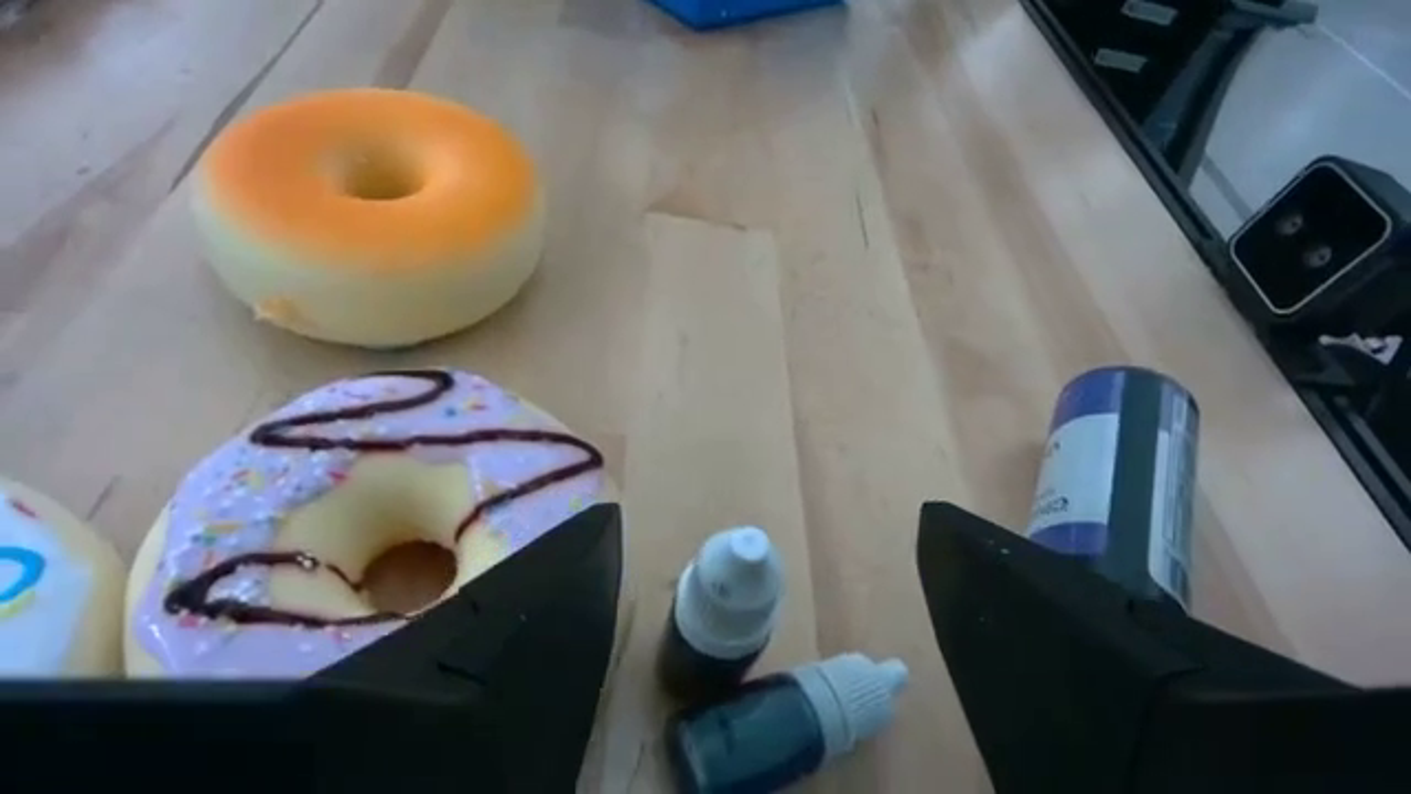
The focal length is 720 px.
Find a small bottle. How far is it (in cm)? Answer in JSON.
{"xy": [733, 576], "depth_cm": 10.9}
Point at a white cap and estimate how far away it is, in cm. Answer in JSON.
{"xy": [849, 684], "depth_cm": 13.2}
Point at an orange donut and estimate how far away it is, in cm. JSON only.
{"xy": [380, 206], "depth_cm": 16.8}
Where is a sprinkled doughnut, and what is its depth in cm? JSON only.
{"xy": [404, 455], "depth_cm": 12.8}
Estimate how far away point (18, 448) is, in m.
0.141
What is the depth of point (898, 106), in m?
0.323
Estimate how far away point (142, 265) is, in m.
0.176
